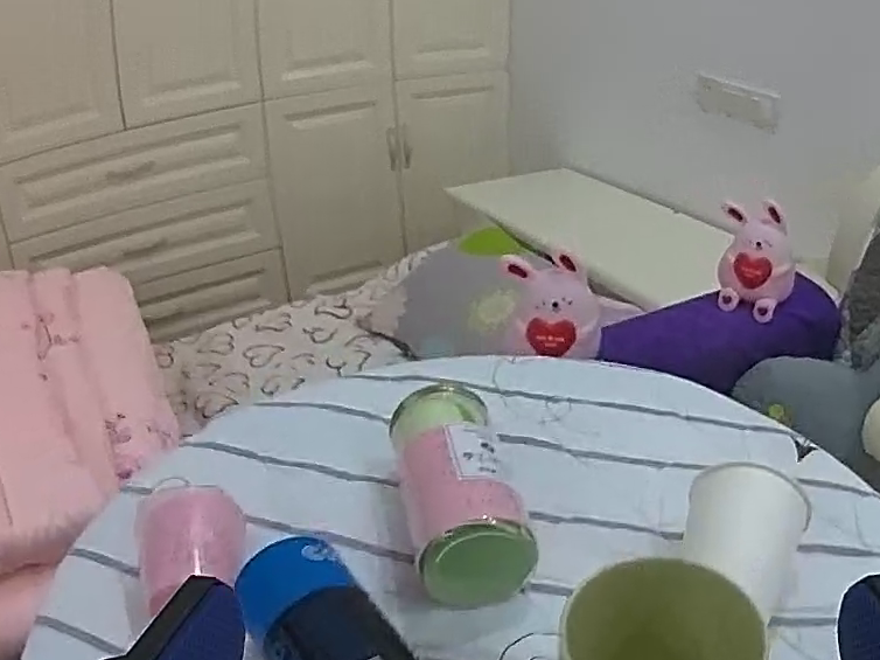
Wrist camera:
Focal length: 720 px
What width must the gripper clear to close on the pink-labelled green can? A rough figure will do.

Around 58 millimetres across.

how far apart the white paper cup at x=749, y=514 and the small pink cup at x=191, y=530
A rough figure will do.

I'd say 295 millimetres.

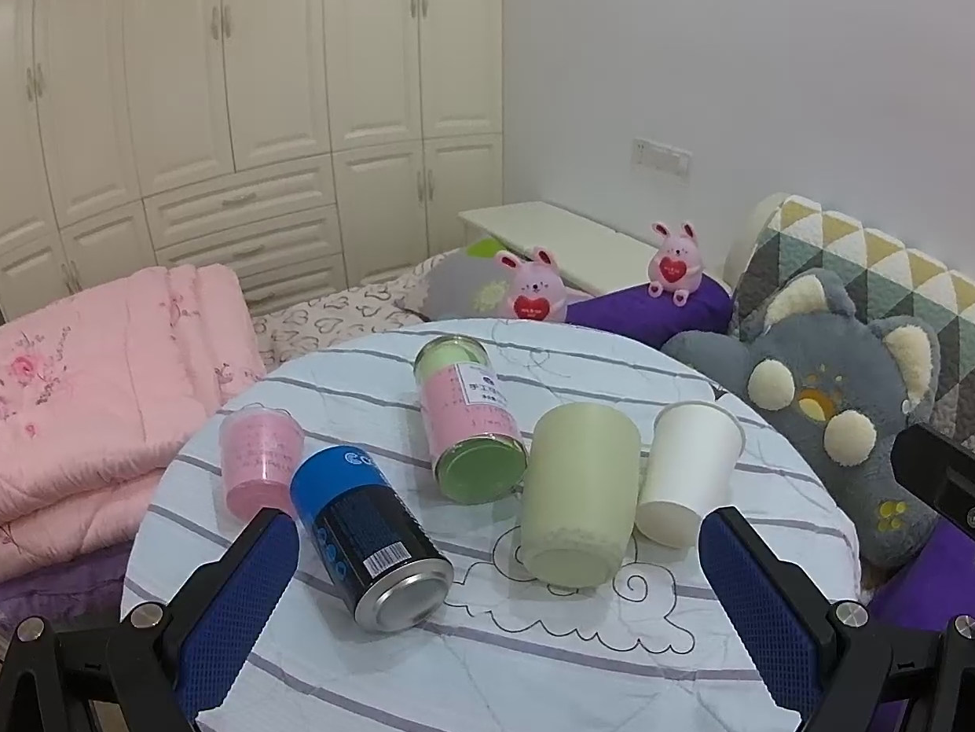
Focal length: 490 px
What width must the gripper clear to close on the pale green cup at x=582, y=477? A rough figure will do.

Around 70 millimetres across.

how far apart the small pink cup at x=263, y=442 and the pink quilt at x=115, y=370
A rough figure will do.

I'd say 760 millimetres.

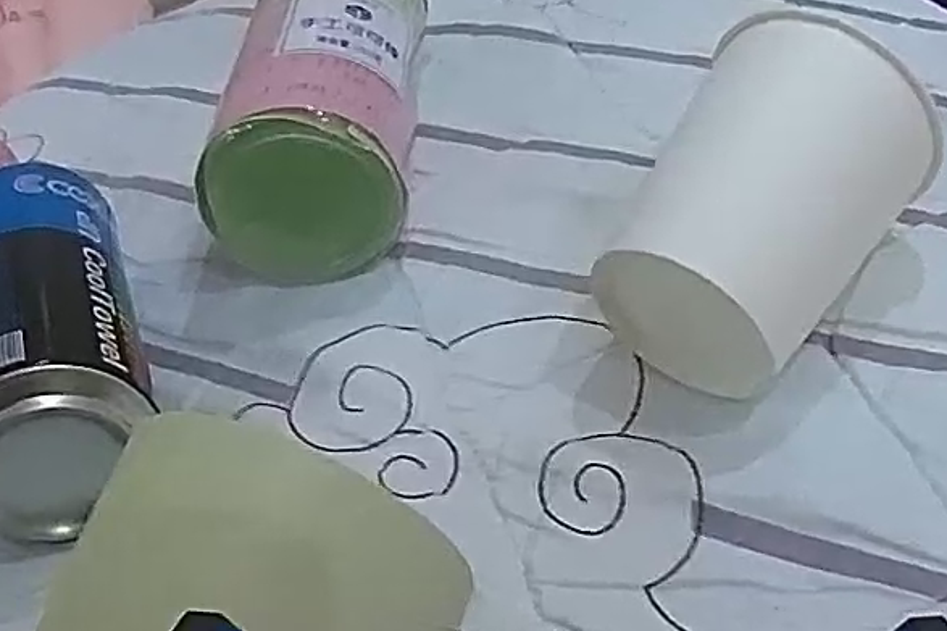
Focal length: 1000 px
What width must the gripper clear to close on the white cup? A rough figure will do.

Around 57 millimetres across.

